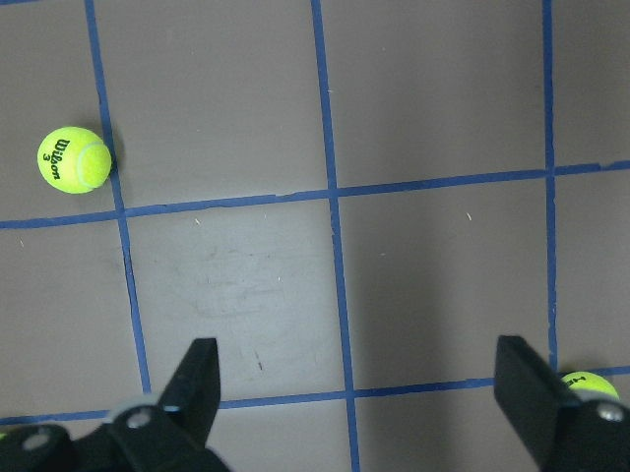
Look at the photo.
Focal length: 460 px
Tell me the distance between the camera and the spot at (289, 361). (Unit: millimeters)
I'd estimate 535mm.
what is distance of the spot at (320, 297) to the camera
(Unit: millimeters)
The camera is 525mm from the spot at (320, 297).
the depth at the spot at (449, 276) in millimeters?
About 520mm from the camera.
